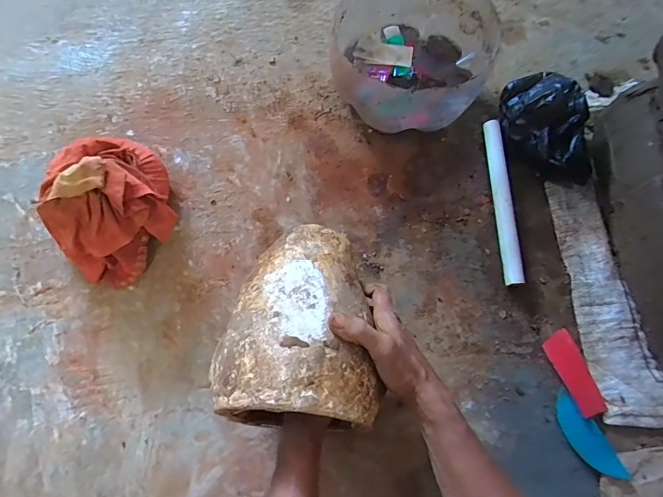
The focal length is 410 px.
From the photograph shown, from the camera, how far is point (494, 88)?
702 millimetres

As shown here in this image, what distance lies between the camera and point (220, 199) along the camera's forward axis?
62.6cm

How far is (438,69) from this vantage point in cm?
72.8

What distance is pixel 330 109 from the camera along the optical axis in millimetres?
673

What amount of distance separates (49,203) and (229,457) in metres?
0.395

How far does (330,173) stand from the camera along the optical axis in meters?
0.642

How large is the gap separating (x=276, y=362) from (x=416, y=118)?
410mm

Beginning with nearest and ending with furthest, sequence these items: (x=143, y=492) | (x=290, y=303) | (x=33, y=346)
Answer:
(x=290, y=303)
(x=143, y=492)
(x=33, y=346)

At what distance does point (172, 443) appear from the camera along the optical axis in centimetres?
52.1

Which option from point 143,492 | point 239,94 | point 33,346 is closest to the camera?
point 143,492

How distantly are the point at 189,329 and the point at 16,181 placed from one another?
0.376 m

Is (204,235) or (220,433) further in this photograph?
(204,235)

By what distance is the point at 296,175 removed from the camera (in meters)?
0.639

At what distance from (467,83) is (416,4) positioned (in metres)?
0.230

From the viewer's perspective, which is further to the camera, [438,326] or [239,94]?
[239,94]

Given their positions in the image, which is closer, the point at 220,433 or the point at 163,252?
the point at 220,433

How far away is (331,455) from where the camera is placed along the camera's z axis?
0.518 meters

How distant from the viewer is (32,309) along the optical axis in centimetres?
58.0

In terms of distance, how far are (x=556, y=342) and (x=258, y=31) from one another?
700 mm

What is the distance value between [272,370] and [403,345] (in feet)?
0.441

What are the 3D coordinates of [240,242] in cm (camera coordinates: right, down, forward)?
(-13.7, -0.8, 60.7)

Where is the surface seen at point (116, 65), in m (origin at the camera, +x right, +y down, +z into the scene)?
(-0.373, -0.317, 0.703)

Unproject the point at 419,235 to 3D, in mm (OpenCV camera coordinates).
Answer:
(133, -19, 612)
